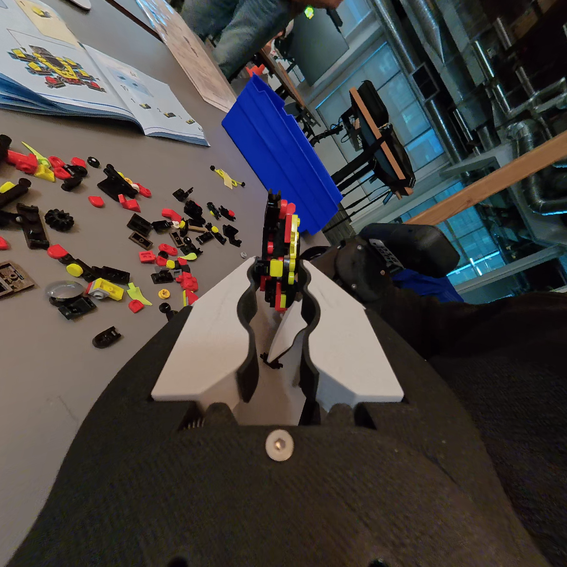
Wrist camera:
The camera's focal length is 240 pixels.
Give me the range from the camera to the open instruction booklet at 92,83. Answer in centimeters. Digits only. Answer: 20.8
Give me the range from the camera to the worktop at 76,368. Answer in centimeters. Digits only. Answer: 12.7
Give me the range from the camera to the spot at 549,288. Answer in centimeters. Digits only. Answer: 360.0
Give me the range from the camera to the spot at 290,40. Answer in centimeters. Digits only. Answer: 269.8
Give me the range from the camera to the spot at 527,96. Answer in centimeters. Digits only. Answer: 297.6
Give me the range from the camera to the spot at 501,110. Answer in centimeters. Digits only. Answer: 331.8
